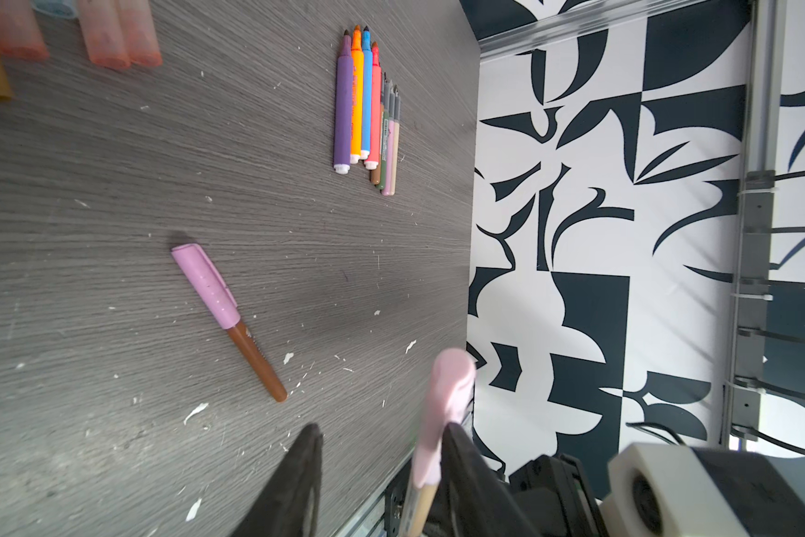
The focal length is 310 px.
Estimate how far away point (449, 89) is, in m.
0.54
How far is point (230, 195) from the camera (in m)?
0.21
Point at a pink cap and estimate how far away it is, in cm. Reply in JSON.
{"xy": [190, 257], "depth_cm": 18.0}
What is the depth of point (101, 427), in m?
0.16
